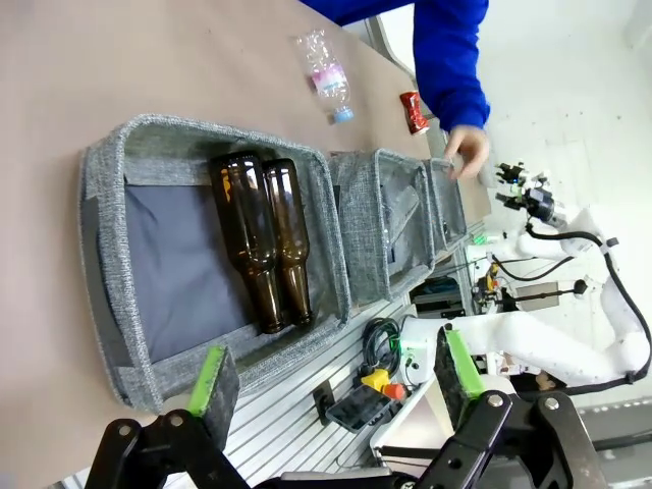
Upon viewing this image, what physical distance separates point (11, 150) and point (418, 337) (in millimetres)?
978

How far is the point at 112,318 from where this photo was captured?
237mm

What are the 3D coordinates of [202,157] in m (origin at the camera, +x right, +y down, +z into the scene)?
(-0.125, -0.094, 0.353)

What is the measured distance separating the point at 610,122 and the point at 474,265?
1758 millimetres

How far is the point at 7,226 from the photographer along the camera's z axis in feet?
0.66

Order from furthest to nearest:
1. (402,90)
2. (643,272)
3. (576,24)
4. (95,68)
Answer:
(643,272) > (576,24) > (402,90) > (95,68)

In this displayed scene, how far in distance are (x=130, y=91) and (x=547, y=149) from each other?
9.843 ft

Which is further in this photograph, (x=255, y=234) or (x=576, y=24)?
(x=576, y=24)

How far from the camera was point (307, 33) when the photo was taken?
59.9 centimetres

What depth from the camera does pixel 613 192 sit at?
2.24 meters

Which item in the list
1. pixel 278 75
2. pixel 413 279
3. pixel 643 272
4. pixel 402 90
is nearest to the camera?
pixel 278 75

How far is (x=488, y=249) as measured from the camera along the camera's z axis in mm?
1862

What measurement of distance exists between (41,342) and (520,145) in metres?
3.12

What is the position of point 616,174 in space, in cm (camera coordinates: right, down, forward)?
(225.8, -59.0, 219.4)

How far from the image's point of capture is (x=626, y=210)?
7.237ft

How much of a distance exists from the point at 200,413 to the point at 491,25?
3009 mm

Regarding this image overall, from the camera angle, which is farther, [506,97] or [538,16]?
[506,97]

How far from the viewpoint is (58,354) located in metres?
0.23

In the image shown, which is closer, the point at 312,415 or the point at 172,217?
the point at 172,217

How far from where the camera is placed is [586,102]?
2.19 metres

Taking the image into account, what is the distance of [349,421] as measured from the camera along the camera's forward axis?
2.065 feet

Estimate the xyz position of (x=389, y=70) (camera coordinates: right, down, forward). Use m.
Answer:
(0.180, -0.504, 0.945)

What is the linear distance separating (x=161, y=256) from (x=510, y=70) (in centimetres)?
306.1
